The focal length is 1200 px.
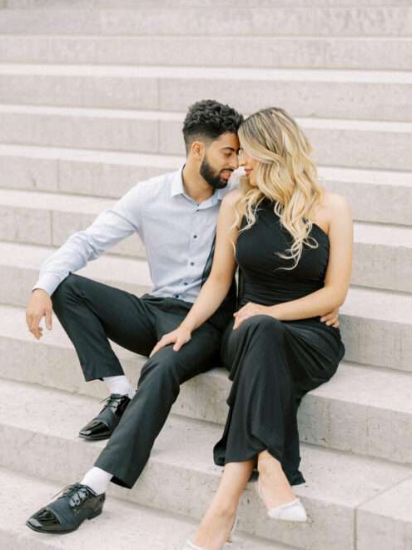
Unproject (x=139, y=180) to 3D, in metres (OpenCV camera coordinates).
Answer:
(-0.36, -0.50, 6.40)

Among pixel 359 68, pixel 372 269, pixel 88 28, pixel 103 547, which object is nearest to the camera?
pixel 103 547

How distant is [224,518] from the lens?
4.17m

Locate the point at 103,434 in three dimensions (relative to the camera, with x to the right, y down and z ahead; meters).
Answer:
(-0.41, 0.63, 4.82)

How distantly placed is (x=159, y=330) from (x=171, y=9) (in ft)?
13.0

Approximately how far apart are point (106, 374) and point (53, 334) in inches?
27.7

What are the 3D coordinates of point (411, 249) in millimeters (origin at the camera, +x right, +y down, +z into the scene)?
(875, -108, 5113)

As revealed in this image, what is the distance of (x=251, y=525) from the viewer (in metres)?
4.35

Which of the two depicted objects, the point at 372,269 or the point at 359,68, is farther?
the point at 359,68

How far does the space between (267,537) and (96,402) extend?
1180mm

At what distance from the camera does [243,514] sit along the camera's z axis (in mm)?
4365

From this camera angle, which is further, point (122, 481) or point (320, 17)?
point (320, 17)

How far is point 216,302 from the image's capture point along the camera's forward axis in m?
4.78

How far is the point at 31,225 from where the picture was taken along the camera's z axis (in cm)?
642

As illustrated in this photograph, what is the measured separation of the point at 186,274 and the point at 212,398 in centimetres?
55

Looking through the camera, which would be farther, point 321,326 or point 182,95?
point 182,95

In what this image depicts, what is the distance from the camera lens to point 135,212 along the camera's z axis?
5.08m

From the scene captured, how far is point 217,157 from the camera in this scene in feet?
15.9

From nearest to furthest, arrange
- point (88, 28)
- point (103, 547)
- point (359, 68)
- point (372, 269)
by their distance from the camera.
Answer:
point (103, 547) → point (372, 269) → point (359, 68) → point (88, 28)

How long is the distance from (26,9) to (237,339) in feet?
17.4

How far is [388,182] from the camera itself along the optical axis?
5.62 meters

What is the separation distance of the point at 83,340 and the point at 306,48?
304cm

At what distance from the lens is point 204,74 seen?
716 cm
